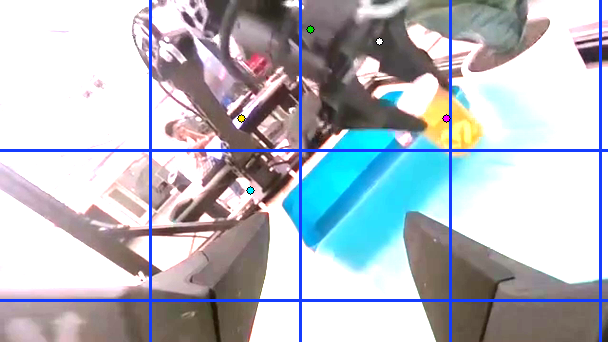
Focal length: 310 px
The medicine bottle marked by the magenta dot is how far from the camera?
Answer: 260 millimeters
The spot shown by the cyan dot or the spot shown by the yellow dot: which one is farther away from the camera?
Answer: the spot shown by the yellow dot
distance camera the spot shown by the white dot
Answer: 280 millimeters
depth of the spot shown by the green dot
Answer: 252 millimeters
